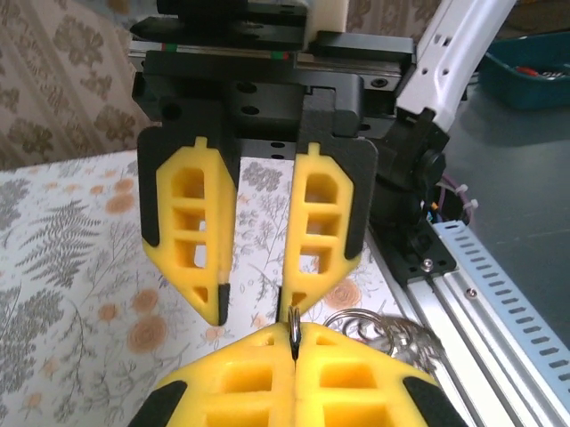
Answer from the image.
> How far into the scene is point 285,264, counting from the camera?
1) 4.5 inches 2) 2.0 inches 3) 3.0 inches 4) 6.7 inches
1
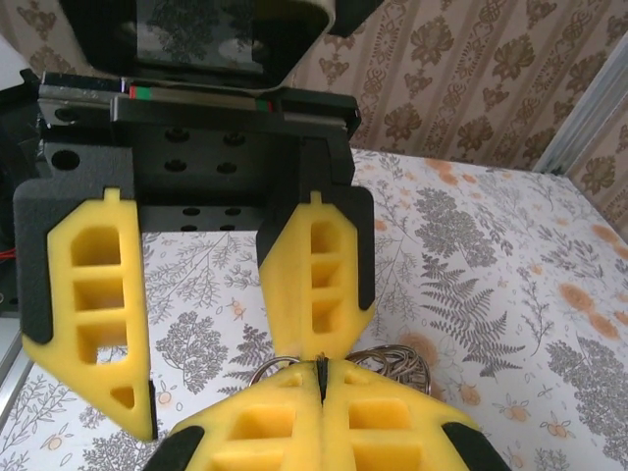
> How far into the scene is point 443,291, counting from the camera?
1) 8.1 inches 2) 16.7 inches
2
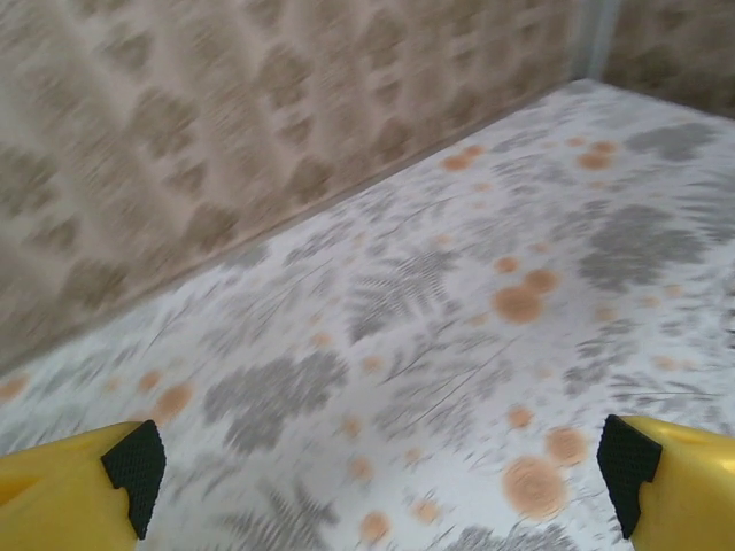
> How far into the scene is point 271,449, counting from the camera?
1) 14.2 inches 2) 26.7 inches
1
